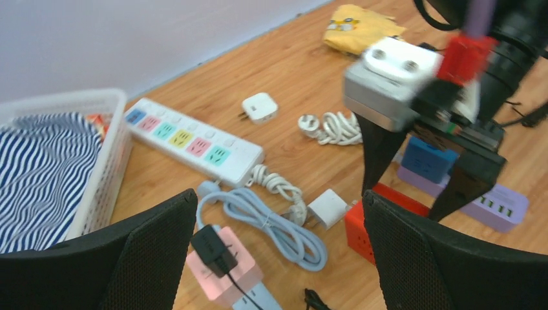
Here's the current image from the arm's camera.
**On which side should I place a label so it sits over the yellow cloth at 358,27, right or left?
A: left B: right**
B

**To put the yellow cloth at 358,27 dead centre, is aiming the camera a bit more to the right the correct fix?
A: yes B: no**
A

